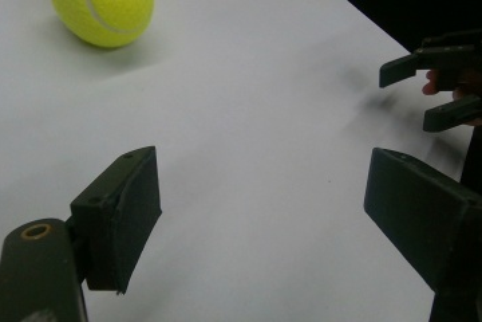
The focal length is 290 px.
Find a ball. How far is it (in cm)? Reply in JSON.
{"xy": [103, 20], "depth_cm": 18.2}
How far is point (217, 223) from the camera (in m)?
0.179
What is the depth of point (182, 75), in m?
0.234
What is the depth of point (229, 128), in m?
0.224
